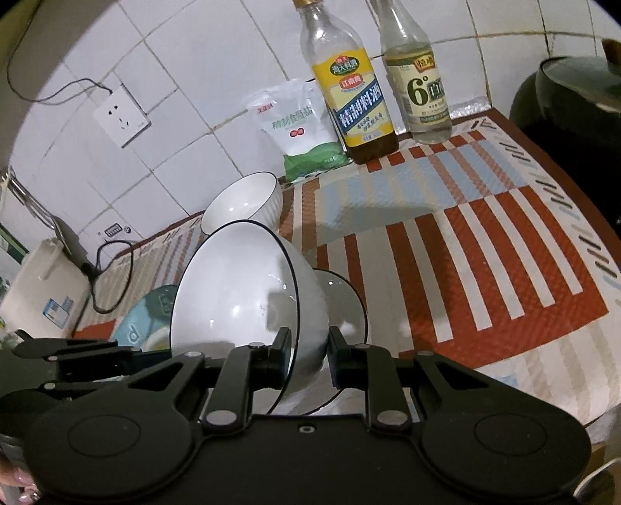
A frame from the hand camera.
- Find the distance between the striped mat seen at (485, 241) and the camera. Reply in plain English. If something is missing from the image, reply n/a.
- Seen from the camera, the striped mat seen at (485, 241) lies at a depth of 23.8 centimetres.
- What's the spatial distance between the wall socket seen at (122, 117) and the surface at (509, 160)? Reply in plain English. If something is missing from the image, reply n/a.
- The 3D distance between the wall socket seen at (122, 117) and the surface at (509, 160) comes to 58.8 centimetres.
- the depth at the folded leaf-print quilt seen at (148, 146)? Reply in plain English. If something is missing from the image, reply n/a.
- n/a
